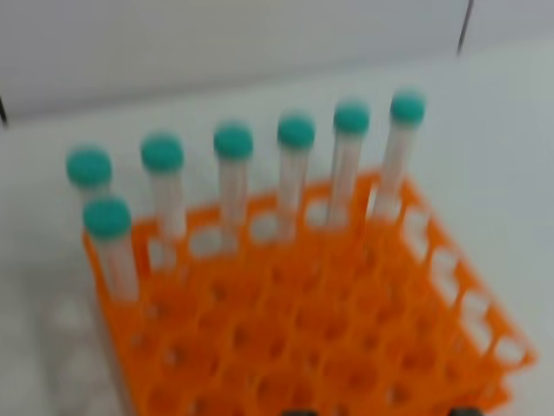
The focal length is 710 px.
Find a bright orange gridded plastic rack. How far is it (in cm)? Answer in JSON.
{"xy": [365, 323], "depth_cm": 40.1}
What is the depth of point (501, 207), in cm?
55.2
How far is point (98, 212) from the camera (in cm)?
33.0
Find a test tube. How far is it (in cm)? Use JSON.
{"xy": [352, 116], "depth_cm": 40.3}
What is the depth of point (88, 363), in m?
0.410
